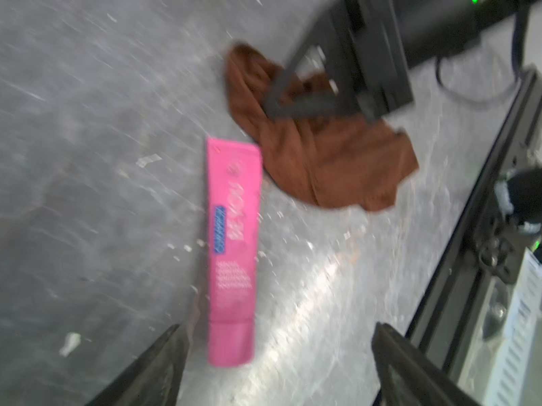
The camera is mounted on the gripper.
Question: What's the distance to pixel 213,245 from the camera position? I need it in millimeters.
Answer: Around 154 mm.

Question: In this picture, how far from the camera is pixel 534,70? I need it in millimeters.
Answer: It's roughly 390 mm from the lens.

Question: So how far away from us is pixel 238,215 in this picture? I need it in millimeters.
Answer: 164 mm or so.

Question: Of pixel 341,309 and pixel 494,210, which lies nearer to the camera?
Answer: That's pixel 341,309.

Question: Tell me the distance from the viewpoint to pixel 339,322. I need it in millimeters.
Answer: The camera is 185 mm from pixel 339,322.

